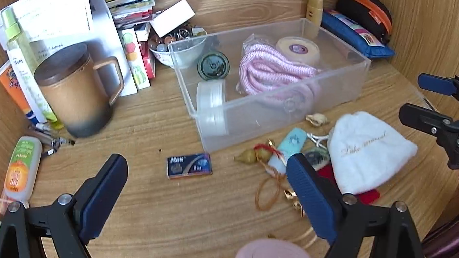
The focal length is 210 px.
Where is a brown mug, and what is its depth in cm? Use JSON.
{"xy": [68, 79], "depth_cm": 20.7}
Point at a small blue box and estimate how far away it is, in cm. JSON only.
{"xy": [186, 166], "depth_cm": 21.7}
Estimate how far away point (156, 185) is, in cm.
20.8
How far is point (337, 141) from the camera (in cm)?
18.3
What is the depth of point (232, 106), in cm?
19.0
